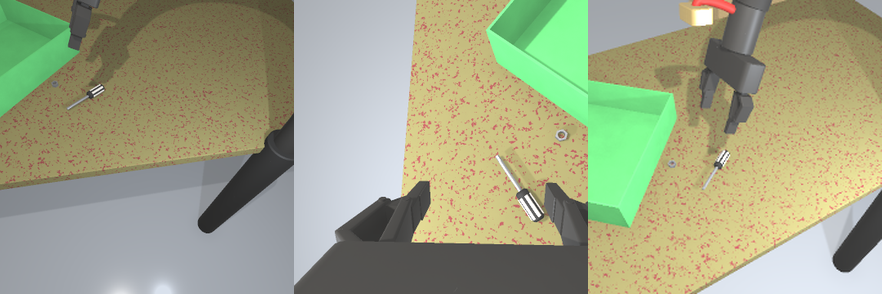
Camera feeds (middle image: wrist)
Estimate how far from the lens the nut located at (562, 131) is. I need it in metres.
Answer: I'd estimate 0.310 metres.
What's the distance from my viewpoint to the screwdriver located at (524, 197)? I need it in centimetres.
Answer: Somewhere near 30.8 centimetres.
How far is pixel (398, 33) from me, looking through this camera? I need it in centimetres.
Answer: It's about 142.9 centimetres away.
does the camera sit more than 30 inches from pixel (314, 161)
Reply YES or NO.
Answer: YES
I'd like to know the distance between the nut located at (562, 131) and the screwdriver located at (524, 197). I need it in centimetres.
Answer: ~11.6 centimetres
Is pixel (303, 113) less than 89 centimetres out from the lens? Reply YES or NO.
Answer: NO
